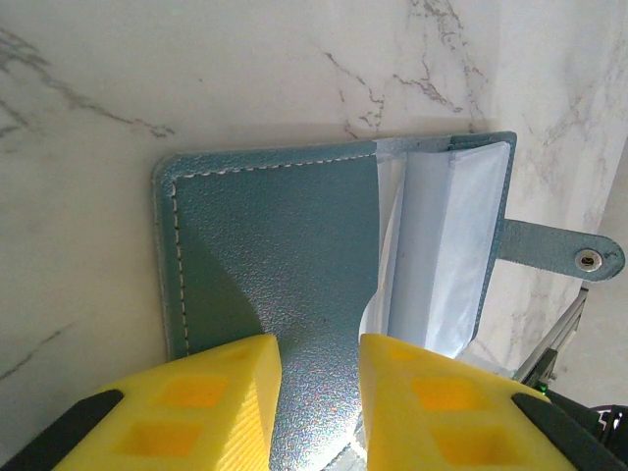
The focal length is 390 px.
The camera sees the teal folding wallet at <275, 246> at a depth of 8.7cm.
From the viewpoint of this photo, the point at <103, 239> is 6.3cm away.
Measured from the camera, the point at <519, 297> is 28.6cm away.
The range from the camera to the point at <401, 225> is 12.6cm.
